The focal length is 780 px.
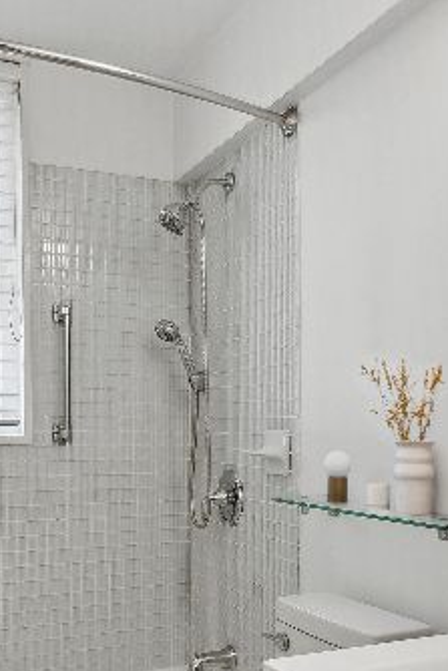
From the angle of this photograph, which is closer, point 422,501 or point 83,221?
point 422,501

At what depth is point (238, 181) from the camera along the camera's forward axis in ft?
8.07

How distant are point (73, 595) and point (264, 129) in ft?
5.09

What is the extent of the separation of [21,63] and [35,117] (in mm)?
166

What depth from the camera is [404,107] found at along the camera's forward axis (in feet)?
5.64

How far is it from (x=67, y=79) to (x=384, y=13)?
1312 mm

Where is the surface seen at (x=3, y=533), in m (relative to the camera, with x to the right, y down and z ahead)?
(-0.71, 0.63, 2.40)

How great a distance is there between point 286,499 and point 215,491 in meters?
0.68

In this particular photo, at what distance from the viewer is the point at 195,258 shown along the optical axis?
272cm

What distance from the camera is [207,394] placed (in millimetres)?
2580

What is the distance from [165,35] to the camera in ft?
8.29

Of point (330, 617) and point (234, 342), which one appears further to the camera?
point (234, 342)

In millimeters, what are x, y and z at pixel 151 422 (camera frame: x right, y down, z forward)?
(-251, 306, 2660)

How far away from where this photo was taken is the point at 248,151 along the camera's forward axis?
240cm

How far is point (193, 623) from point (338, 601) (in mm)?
1040

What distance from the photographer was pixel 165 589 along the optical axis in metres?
2.62

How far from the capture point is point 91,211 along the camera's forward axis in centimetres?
267

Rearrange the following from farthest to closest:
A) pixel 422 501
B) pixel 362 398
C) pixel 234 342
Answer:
pixel 234 342 → pixel 362 398 → pixel 422 501

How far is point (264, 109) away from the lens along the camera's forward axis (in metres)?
2.14

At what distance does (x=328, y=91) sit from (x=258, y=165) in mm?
382

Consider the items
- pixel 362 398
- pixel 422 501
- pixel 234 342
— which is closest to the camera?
pixel 422 501

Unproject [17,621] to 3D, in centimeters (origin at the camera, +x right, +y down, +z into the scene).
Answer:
(-66, 92, 238)
